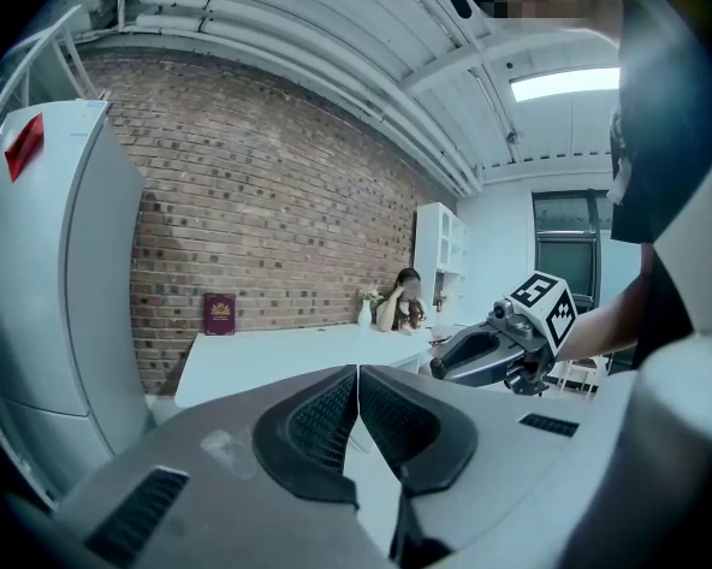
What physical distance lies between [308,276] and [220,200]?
699 mm

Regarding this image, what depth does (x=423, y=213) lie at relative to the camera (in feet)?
5.73

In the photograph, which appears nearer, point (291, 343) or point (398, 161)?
point (291, 343)

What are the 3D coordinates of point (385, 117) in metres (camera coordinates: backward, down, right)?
(-1.273, -1.505, 0.269)

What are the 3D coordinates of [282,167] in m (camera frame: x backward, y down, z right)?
(-0.983, -0.738, -0.468)

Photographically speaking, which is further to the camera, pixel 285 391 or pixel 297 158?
pixel 297 158

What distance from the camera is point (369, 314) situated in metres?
1.39

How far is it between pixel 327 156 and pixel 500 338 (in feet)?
4.80

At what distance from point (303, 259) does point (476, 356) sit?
1110mm

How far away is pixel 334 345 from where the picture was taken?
972 millimetres

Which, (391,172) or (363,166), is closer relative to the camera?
(363,166)

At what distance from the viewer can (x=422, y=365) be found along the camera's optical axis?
1.16 meters

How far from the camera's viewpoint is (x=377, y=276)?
1.60 m

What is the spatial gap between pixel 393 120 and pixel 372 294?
1582mm

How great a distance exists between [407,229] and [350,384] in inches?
75.19

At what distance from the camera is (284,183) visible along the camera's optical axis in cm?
101.0

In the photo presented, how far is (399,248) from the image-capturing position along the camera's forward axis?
69.25 inches

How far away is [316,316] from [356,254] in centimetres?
57.2

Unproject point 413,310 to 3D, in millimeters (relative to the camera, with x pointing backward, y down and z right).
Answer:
(-1400, 211, 451)

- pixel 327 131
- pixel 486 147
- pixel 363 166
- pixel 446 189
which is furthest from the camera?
pixel 446 189

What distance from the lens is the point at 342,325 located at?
1.39 metres

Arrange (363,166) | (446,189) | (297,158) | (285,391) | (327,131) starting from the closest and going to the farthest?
(285,391), (297,158), (327,131), (363,166), (446,189)

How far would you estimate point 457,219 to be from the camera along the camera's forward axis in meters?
1.91
